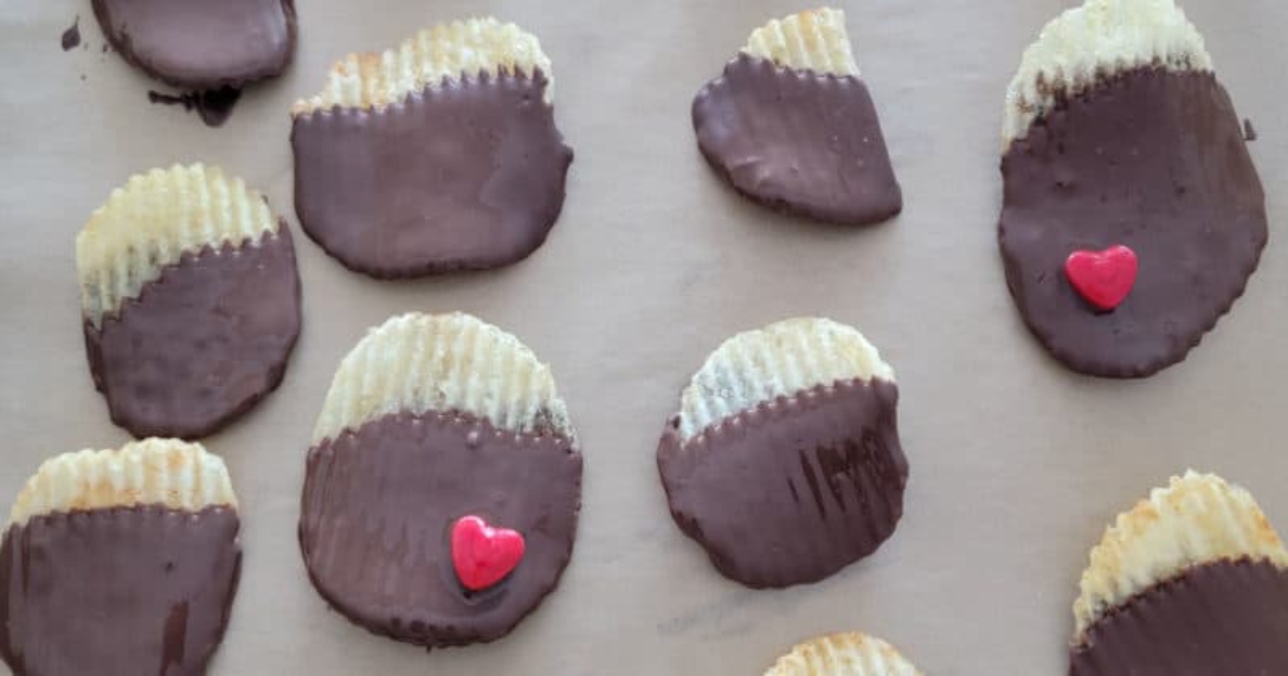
- What's the camera depth reading for the ridged potato chip at 430,65, in centimetres? A rough figure will do.
- Measured from the camera, the ridged potato chip at 430,65 is 35 centimetres away.
